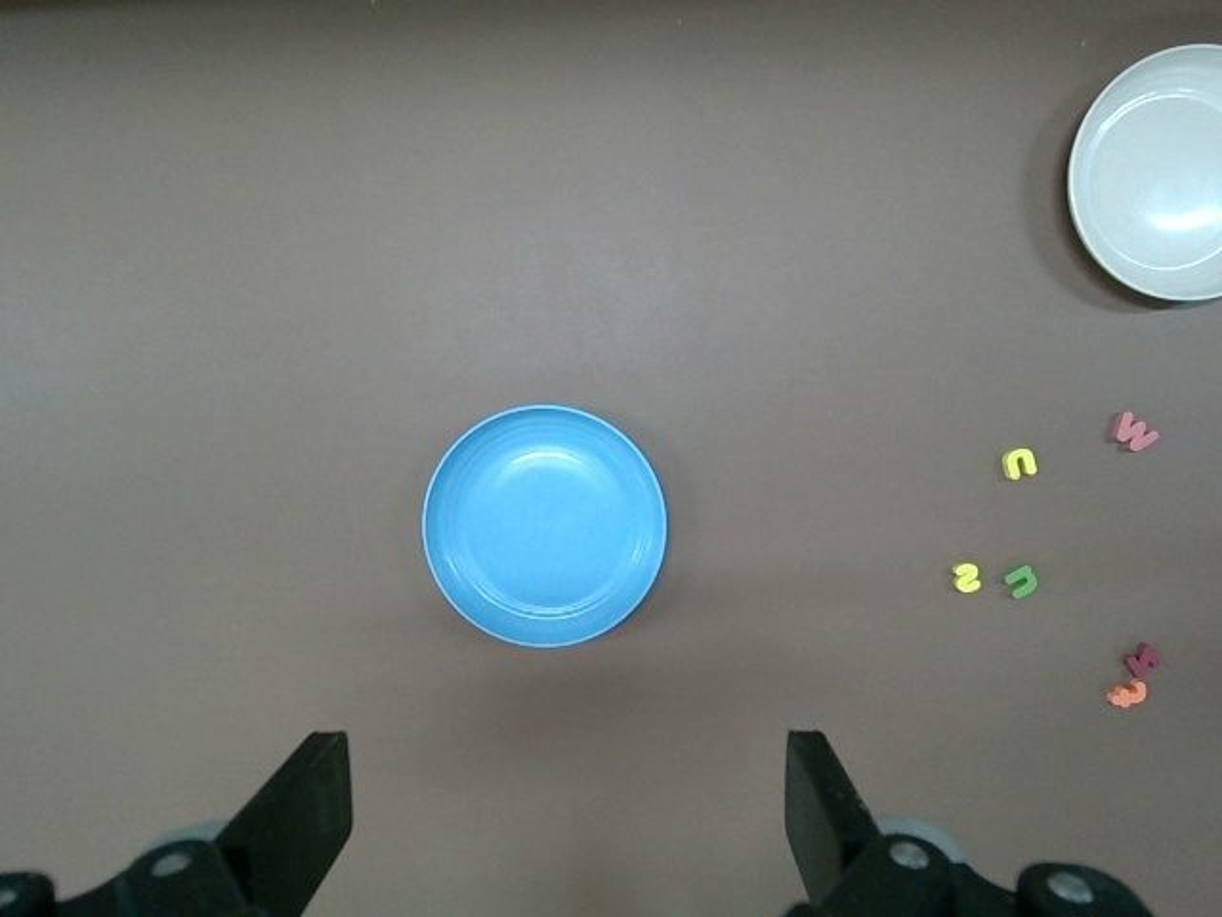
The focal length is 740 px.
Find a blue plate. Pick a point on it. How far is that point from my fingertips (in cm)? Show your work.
Where the fingertips would meet: pixel (570, 746), depth ≈ 16.4 cm
Blue plate: pixel (545, 526), depth ≈ 61.7 cm
Ahead = object depth - fingertip depth = 61.7 - 16.4 = 45.3 cm
Right of the fingertips ≈ -4.9 cm
Down from the fingertips ≈ -1.3 cm
Distance = √(ahead² + right² + down²) = √(45.3² + (-4.9)² + (-1.3)²) = 45.6 cm
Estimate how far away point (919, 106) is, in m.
0.597
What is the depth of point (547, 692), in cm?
63.3
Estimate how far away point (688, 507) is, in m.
0.622
